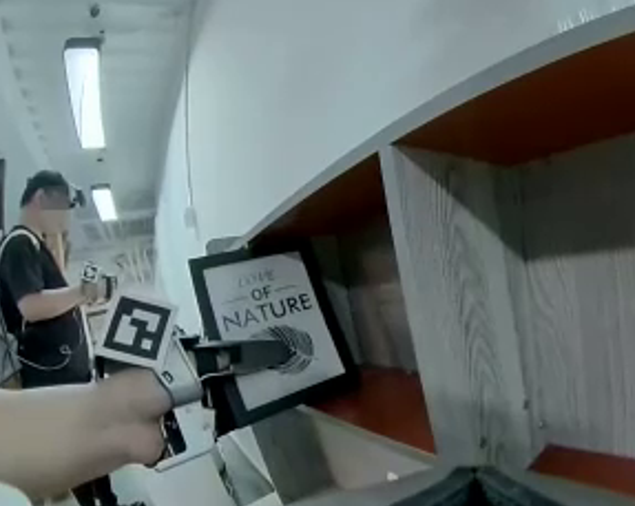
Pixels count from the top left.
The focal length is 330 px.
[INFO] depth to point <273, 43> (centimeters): 72.7
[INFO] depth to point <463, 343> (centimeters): 20.1
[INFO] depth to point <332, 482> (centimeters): 73.8
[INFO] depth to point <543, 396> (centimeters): 23.2
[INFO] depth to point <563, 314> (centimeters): 21.4
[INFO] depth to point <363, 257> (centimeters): 47.0
